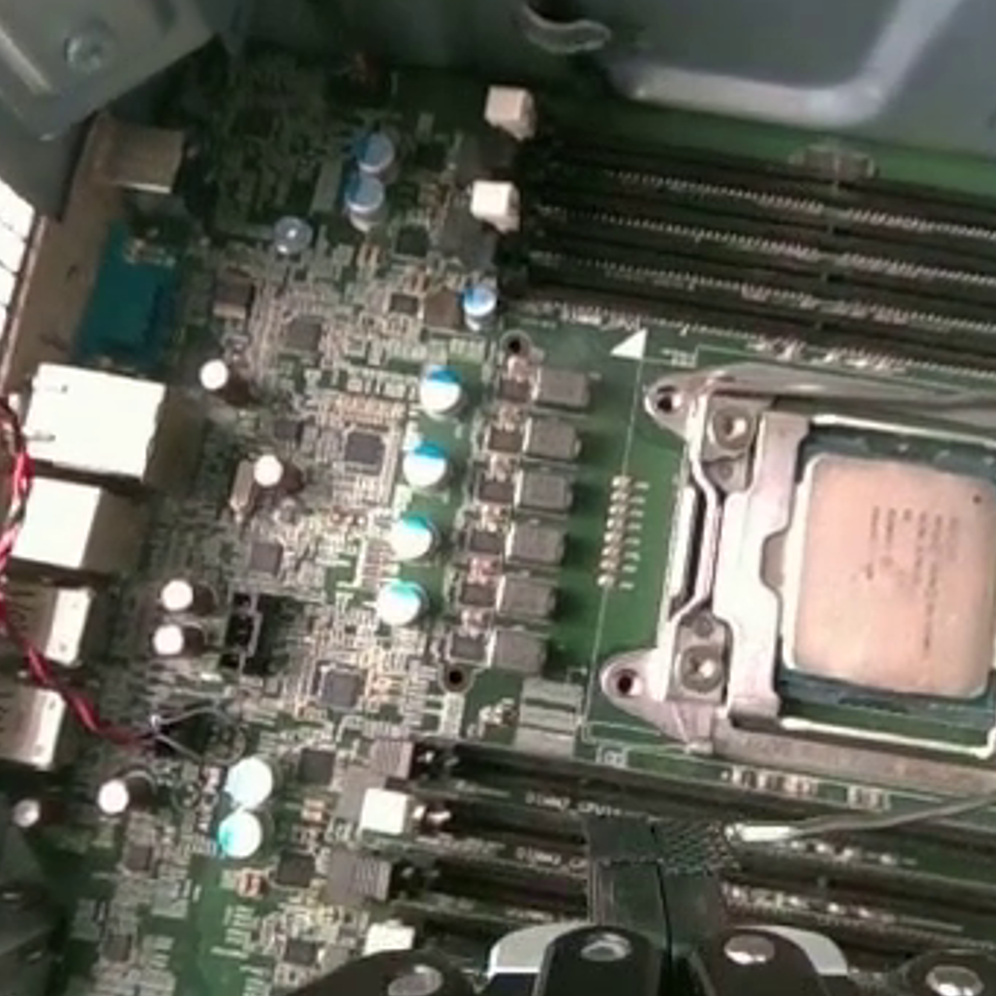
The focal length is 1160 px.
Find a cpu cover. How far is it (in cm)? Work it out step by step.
Pixel: (719, 544)
Edges: (858, 782), (915, 386)
Apparent size = sqrt((915 - 858)^2 + (782 - 386)^2) = 400 px
Physical size ≈ 7.7 cm
Depth = focal length * physical size / apparent size = 1160 * 7.7 / 400 = 22.3 cm
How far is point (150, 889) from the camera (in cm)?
21.2
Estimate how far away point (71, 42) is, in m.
0.17
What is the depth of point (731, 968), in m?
0.10
